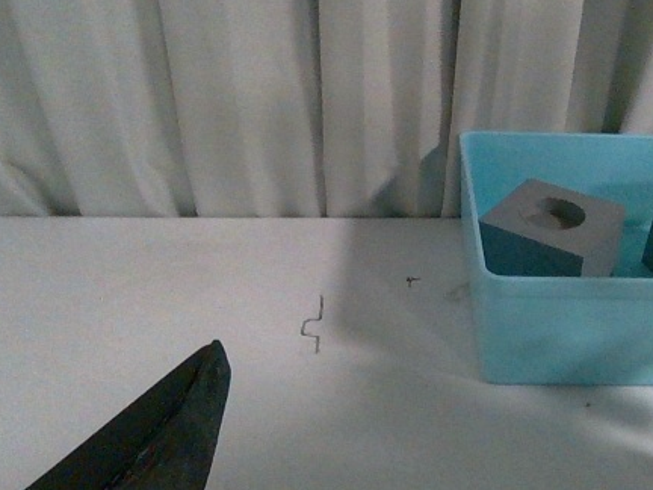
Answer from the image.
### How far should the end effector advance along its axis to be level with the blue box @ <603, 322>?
23.5cm along the approach axis.

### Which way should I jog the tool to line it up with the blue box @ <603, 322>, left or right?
Right, that's it.

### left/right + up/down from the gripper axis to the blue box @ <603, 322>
The gripper should go 12.2cm right and 18.7cm down.

